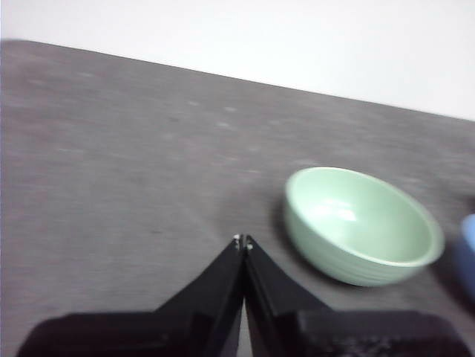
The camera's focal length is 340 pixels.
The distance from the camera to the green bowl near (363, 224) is 364 millimetres.
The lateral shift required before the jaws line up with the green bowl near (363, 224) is 130 millimetres to the right.
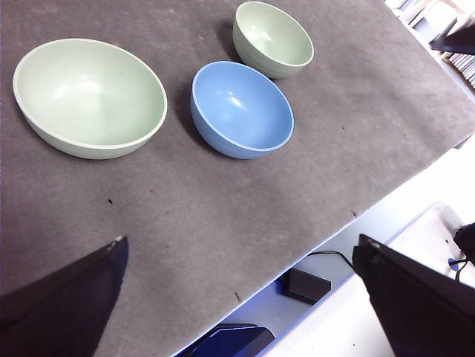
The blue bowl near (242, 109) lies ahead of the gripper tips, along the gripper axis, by 370 millimetres.
